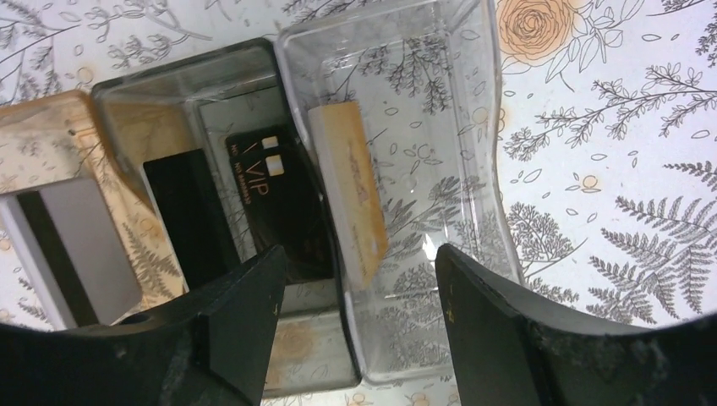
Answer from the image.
Prompt: For this photo, is pixel (292, 104) or pixel (222, 172) closer to the camera?
Response: pixel (292, 104)

Prompt: How far does the camera sit from pixel (50, 191) (inches)?
Response: 7.7

Prompt: What depth would a depth sensor at the camera report for pixel (347, 231) (inches)?
Response: 6.5

